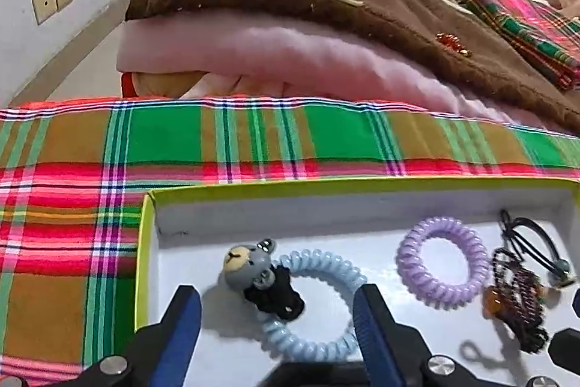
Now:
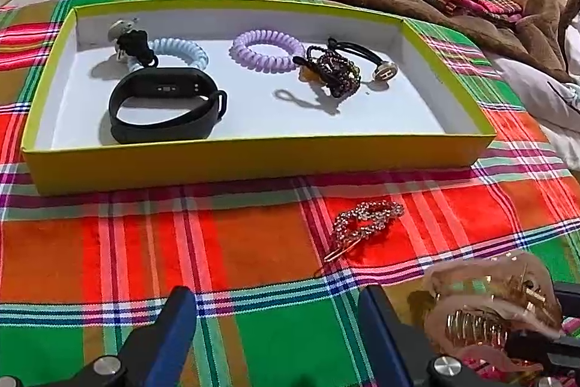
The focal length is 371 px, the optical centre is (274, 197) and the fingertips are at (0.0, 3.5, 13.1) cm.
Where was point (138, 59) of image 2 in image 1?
[277, 316]
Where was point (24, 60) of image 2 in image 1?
[73, 254]
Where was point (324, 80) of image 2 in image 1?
[509, 316]
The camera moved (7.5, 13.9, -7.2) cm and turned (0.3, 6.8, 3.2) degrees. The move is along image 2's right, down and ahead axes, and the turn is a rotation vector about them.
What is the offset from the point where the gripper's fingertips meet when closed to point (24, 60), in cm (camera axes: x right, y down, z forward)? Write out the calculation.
In image 1: (73, 254)
Lens distortion: too large to triangulate
Depth by eye ≈ 22.0 cm
Right of the camera ≈ -18.9 cm
Down from the camera ≈ -10.4 cm
Offset = (right, down, depth) − fingertips = (-18.9, -10.4, 22.0) − (0.0, 3.5, 13.1) = (-18.9, -13.9, 8.9) cm
Is that point where the fingertips would close? no
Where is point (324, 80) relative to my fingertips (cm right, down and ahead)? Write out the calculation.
In image 1: (509, 316)
Lens distortion: too large to triangulate
Depth by eye ≈ 24.2 cm
Right of the camera ≈ 3.4 cm
Down from the camera ≈ -8.0 cm
Offset = (right, down, depth) − fingertips = (3.4, -8.0, 24.2) − (0.0, 3.5, 13.1) = (3.4, -11.5, 11.1) cm
Is that point where the fingertips would close? no
